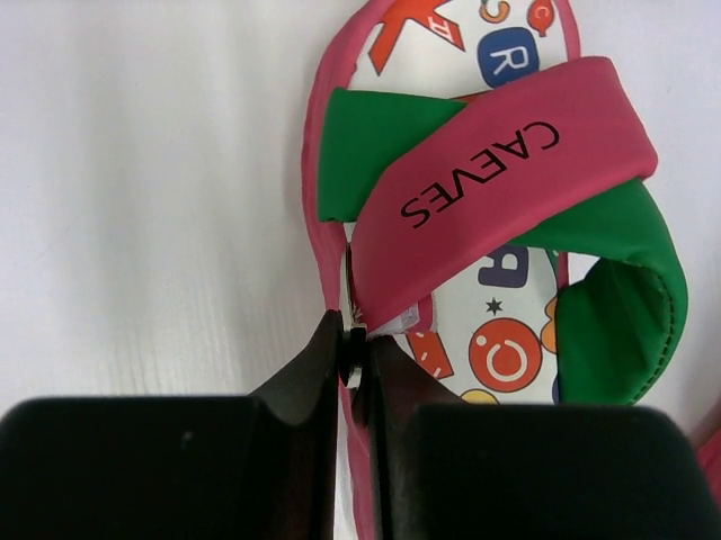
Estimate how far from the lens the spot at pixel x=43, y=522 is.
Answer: Maybe 2.9 cm.
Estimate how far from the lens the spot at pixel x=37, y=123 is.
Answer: Maybe 18.1 cm.
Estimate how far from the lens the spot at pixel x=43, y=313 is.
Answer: Maybe 18.2 cm.
